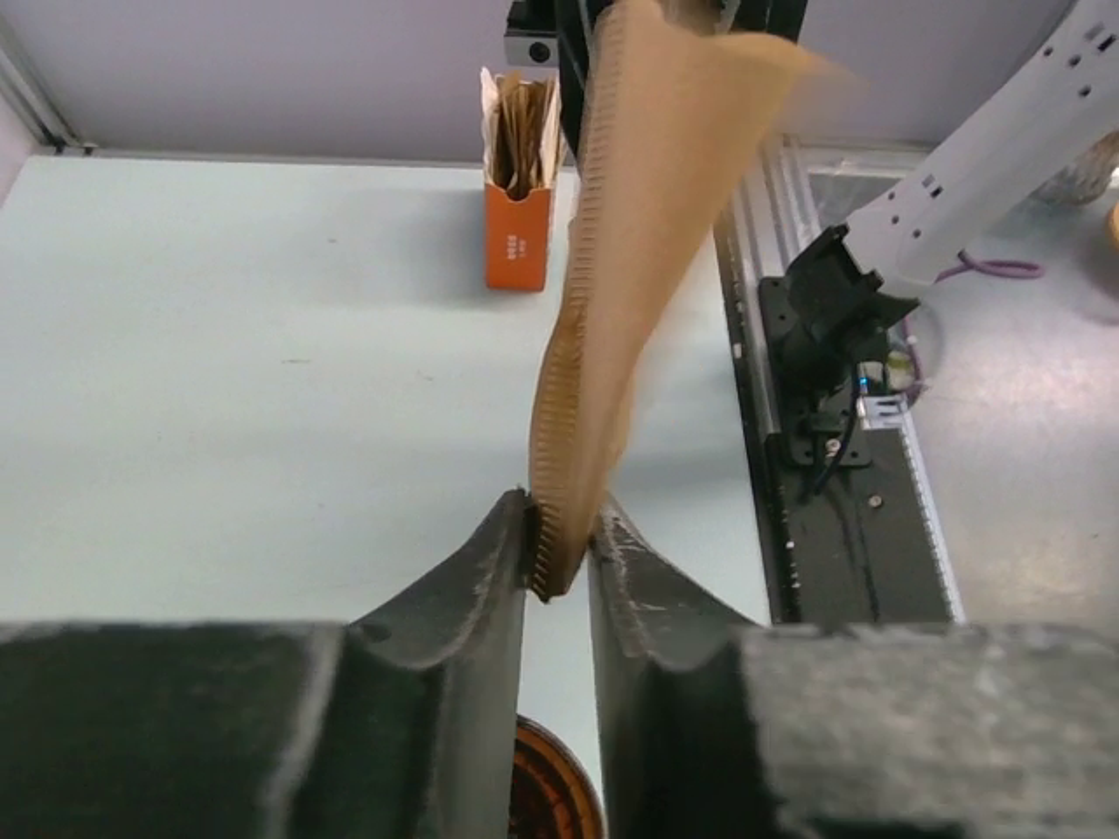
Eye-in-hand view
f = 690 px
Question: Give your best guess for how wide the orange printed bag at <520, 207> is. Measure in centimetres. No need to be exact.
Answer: 5 centimetres.

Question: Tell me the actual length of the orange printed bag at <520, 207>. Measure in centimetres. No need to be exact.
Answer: 18 centimetres.

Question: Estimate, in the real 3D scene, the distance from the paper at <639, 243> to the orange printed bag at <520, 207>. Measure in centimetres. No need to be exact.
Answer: 44 centimetres.

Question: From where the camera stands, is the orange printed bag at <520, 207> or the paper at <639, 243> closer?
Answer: The paper.

